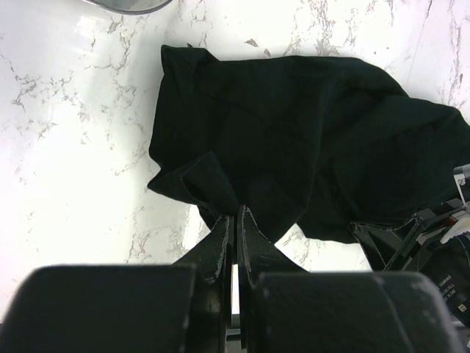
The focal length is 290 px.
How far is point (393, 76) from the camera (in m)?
0.383
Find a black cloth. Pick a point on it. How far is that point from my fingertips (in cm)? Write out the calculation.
Where the fingertips would meet: at (235, 214), depth: about 14.9 cm
Black cloth: at (316, 141), depth: about 31.1 cm
Forward = object depth - fingertip depth = 31.1 - 14.9 = 16.2 cm
Right of the fingertips: about 8.5 cm
Down from the fingertips: about -5.8 cm
Straight-line distance = sqrt(forward^2 + right^2 + down^2) = sqrt(16.2^2 + 8.5^2 + (-5.8)^2) = 19.2 cm
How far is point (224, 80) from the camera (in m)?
0.279
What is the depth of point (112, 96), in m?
0.255
